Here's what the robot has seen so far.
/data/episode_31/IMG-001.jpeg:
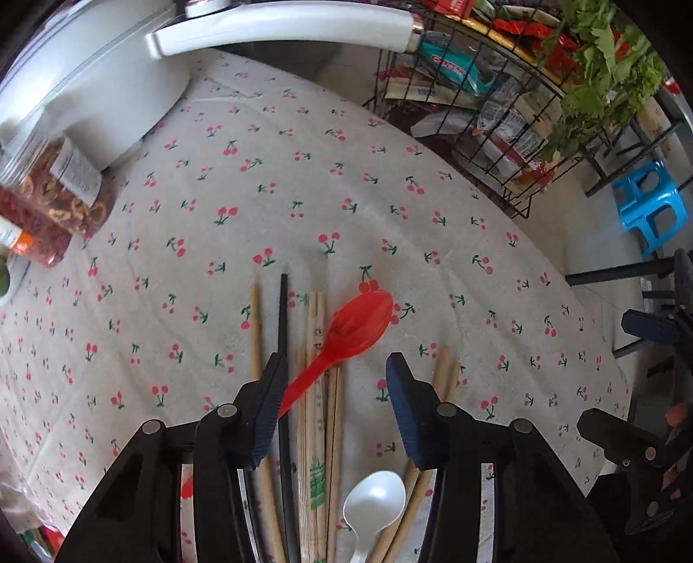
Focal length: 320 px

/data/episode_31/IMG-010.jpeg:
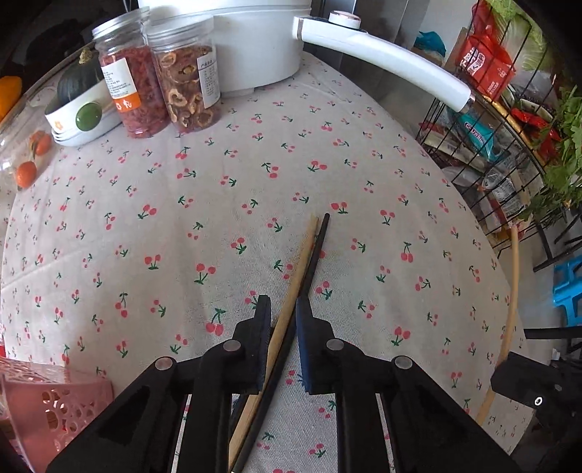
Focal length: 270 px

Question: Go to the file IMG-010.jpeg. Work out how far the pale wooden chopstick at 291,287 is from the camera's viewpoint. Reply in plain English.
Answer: It's 14.6 cm away.

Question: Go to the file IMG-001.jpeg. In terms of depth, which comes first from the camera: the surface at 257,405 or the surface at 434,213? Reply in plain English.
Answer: The surface at 257,405, I think.

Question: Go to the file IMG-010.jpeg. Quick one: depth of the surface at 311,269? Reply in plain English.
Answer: Roughly 15.3 cm from the viewpoint.

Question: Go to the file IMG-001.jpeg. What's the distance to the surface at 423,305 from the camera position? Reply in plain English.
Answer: Depth: 16.4 cm.

